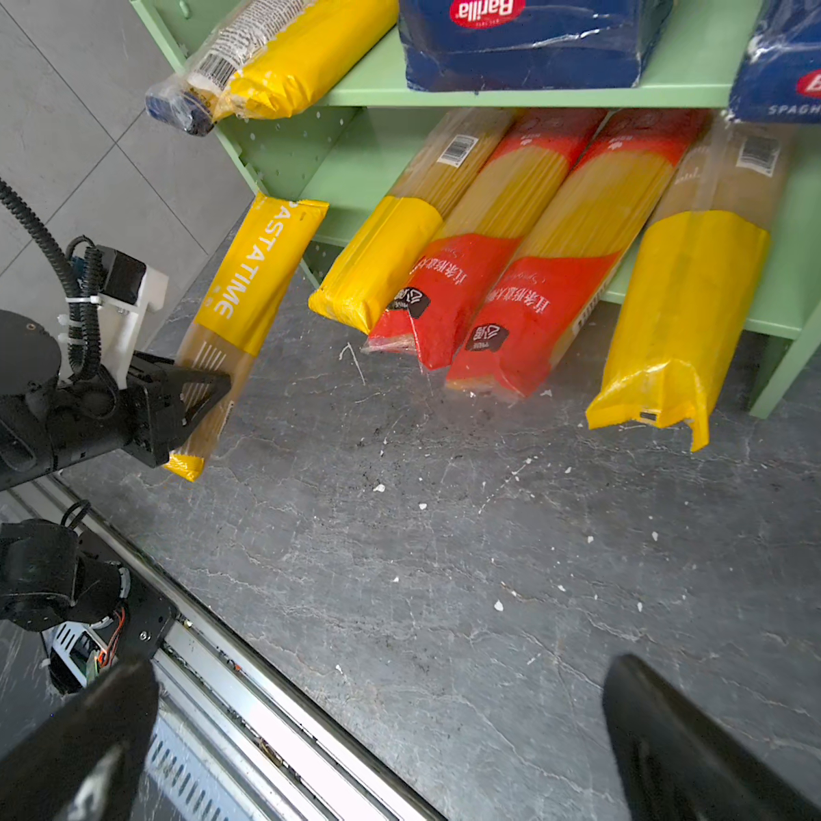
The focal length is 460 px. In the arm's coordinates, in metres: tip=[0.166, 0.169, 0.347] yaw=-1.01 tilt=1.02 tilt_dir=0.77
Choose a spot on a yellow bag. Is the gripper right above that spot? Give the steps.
Yellow bag: at (251, 276)
Going straight down, the gripper lands at: (518, 692)
Gap right in the image ≈ -0.187 m
Gap up in the image ≈ 0.309 m
Image right, in the arm's axes = (cos(yaw), sin(yaw)) = (cos(-1.01), sin(-1.01)) = (0.532, -0.847)
Image up, in the arm's axes = (-sin(yaw), cos(yaw)) = (0.847, 0.532)
Move = gap right × image right + gap up × image up = -0.187 × (0.532, -0.847) + 0.309 × (0.847, 0.532) = (0.162, 0.323) m
New position = tip + move = (0.166, 0.169) + (0.162, 0.323) = (0.328, 0.492) m
Distance to move = √(0.162² + 0.323²) = 0.361 m
Lined up (within 0.02 m)? 0.361 ≥ 0.02, so no
